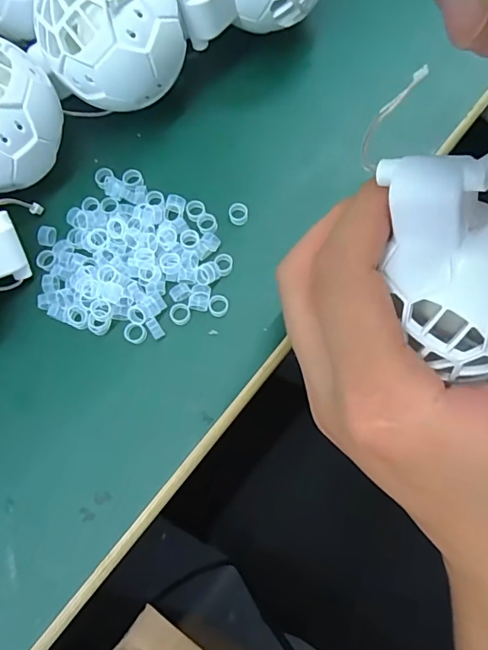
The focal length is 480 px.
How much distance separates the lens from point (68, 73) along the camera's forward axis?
8.06 inches

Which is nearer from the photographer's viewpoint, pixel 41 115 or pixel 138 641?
pixel 41 115

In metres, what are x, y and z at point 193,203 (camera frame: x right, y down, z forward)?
(-0.024, -0.057, 0.222)

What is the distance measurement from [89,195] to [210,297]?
7.8 cm

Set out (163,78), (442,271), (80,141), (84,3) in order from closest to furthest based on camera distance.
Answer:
(442,271), (84,3), (163,78), (80,141)

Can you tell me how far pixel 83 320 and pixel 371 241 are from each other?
0.425ft

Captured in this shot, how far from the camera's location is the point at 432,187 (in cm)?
12.9

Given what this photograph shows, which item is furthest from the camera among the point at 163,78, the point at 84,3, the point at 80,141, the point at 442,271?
the point at 80,141

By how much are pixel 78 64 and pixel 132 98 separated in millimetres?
26

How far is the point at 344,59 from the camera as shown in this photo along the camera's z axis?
25.4 centimetres

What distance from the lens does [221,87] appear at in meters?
0.242

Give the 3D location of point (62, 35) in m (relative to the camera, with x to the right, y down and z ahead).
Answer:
(-0.073, -0.116, 0.191)

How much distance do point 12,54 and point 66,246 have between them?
79 mm

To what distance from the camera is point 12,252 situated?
204 mm

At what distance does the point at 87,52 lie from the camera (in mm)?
193

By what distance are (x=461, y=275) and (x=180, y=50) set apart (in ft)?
0.535

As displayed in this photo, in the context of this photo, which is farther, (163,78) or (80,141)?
(80,141)

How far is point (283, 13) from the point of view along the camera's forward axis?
22.1 centimetres

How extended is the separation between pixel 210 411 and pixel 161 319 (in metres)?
0.046

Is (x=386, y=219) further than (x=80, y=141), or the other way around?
(x=80, y=141)

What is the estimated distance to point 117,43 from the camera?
0.192m

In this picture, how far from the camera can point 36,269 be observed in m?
0.216

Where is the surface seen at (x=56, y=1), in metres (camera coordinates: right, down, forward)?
(-0.074, -0.128, 0.187)
